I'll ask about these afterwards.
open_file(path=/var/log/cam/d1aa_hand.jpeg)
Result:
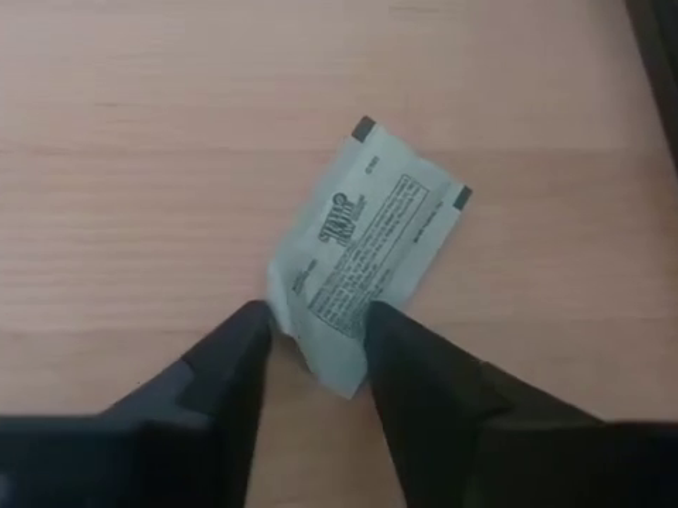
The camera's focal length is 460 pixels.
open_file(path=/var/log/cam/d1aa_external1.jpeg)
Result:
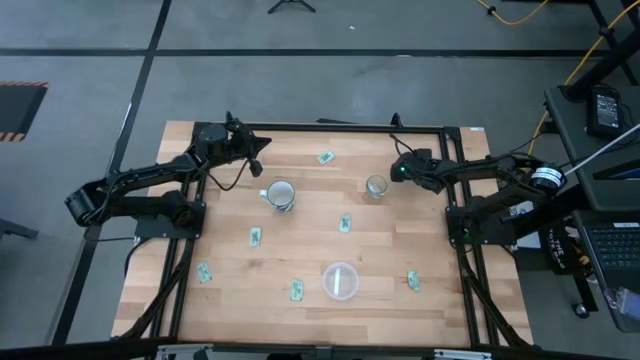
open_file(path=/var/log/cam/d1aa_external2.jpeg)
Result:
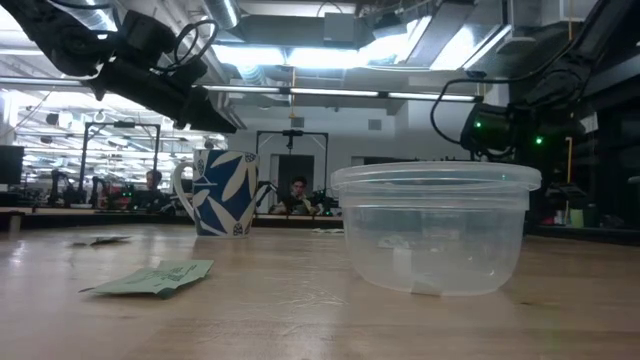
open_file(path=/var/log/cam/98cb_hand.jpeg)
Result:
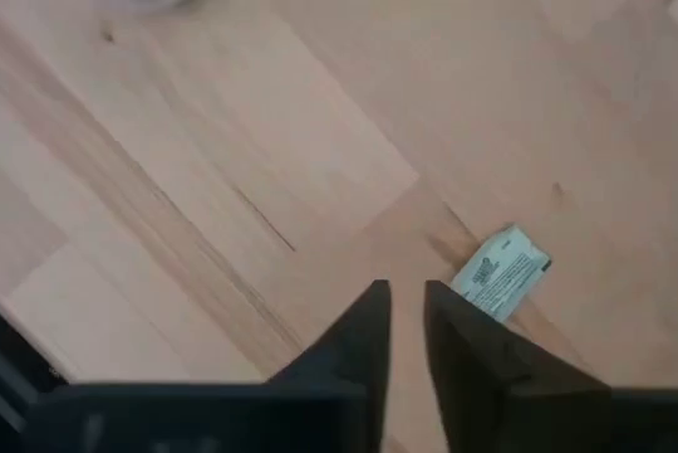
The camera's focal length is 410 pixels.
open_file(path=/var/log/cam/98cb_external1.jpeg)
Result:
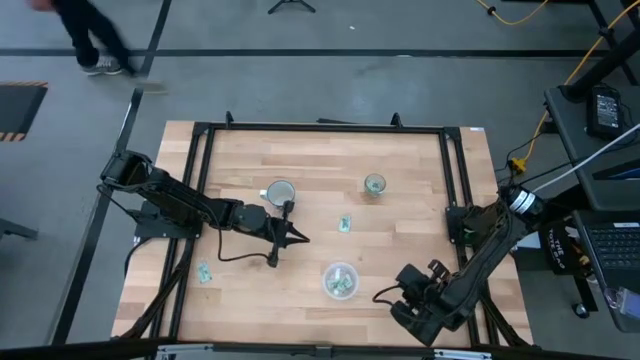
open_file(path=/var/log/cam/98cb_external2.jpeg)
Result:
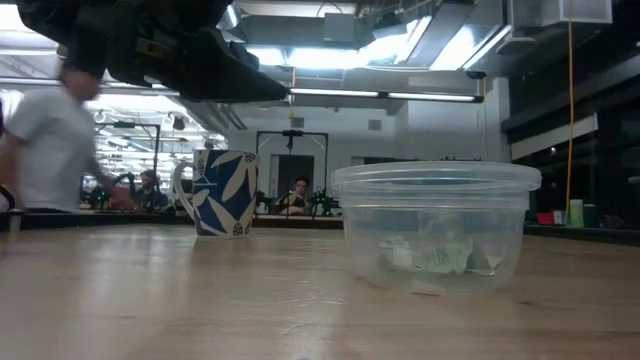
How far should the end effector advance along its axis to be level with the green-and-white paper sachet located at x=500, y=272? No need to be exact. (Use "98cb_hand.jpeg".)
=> Around 0.08 metres.
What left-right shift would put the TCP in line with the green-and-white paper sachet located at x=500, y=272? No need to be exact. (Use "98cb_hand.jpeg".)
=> 0.05 metres to the right.
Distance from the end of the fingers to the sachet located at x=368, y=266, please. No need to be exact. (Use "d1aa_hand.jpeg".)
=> Around 0.02 metres.
